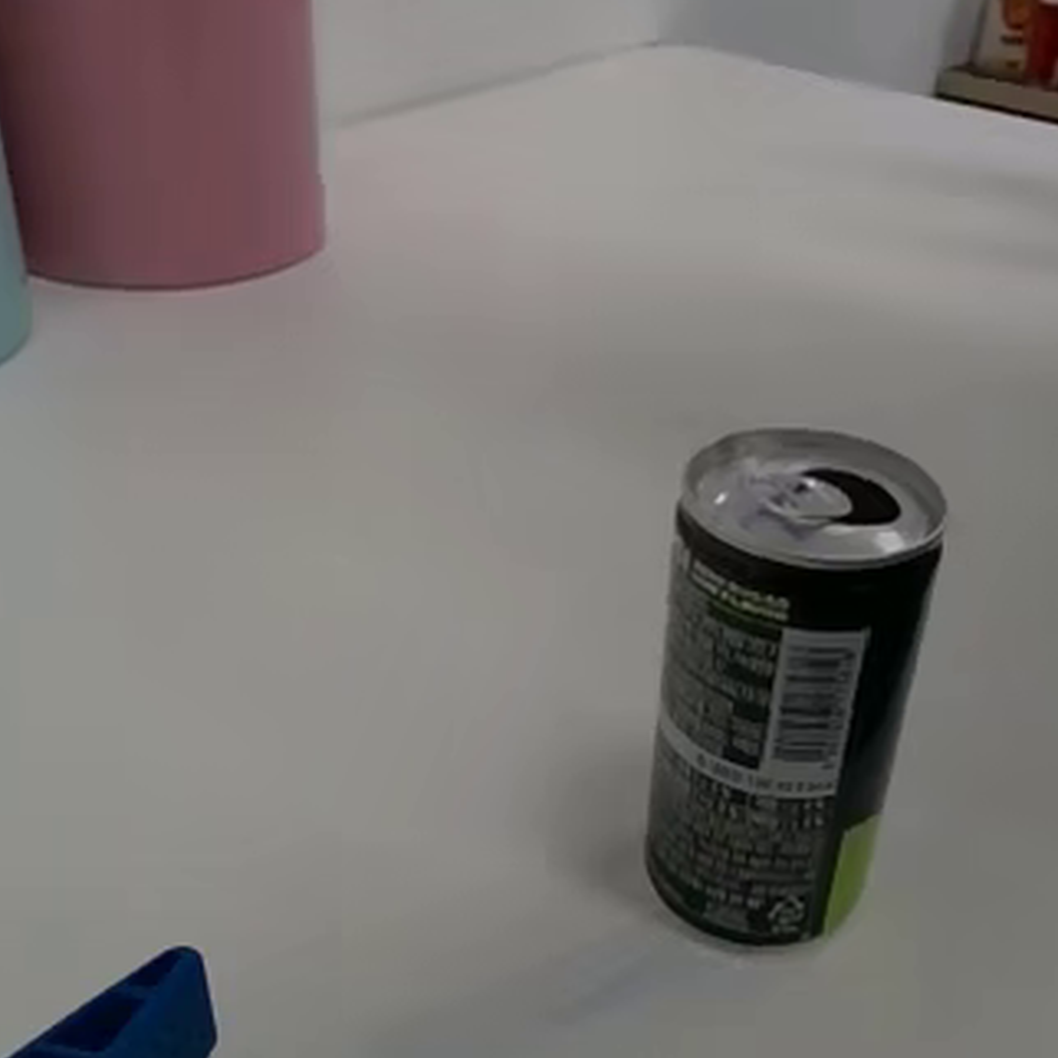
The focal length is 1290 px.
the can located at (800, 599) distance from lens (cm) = 23.6
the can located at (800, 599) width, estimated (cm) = 4.9
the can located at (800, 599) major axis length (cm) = 11.3
